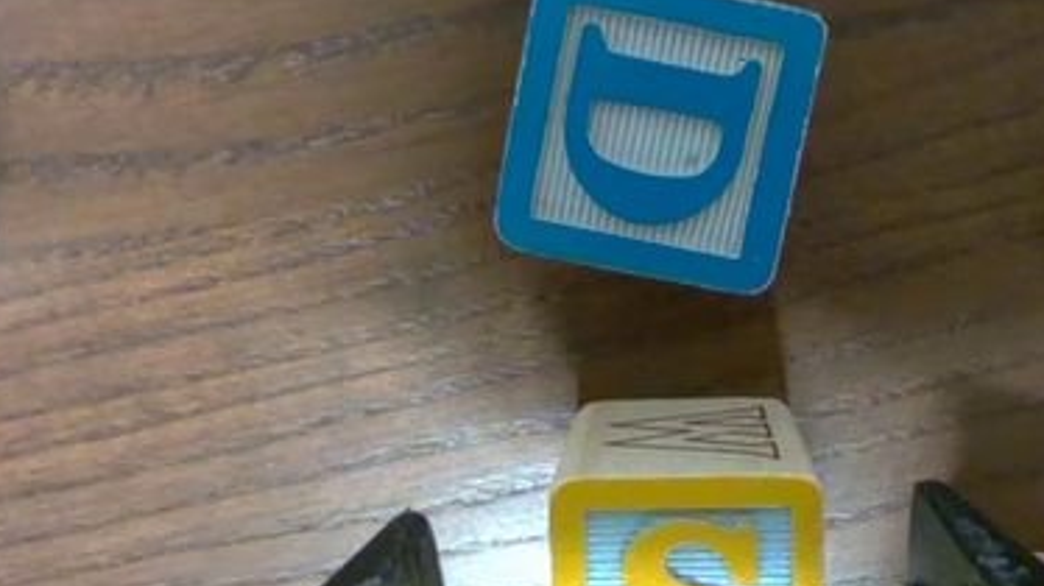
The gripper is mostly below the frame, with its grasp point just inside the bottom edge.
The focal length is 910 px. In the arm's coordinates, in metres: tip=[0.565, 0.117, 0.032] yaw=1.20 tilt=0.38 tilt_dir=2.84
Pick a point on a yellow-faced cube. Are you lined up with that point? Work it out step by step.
Yellow-faced cube: pixel (690, 498)
Where the gripper would land: (646, 565)
Error right in the image ~ 0.005 m
Error up in the image ~ 0.007 m
Image right, in the arm's axes = (cos(yaw), sin(yaw)) = (cos(1.20), sin(1.20)) = (0.362, 0.932)
Image up, in the arm's axes = (-sin(yaw), cos(yaw)) = (-0.932, 0.362)
Move = error right * image right + error up * image up = 0.005 * (0.362, 0.932) + 0.007 * (-0.932, 0.362) = (-0.005, 0.007) m
Goal = tip + move = (0.565, 0.117) + (-0.005, 0.007) = (0.560, 0.124) m
Distance to move = sqrt((-0.005)**2 + 0.007**2) = 0.009 m
Lined up (within 0.02 m)? 0.009 < 0.02, so yes
